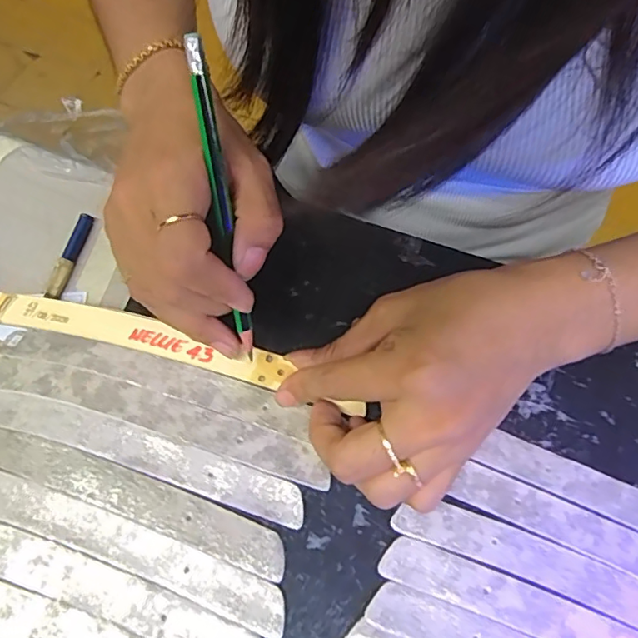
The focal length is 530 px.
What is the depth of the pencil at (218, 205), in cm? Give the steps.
Edges: (190, 32), (240, 337)
Actual size across the view ≈ 13.8 cm
Size in pixels = √((240 − 190)² + (337 − 32)²) = 309 px
Distance from the camera = focal length × actual size / size in pixels = 530 × 13.8 / 309 = 23.7 cm
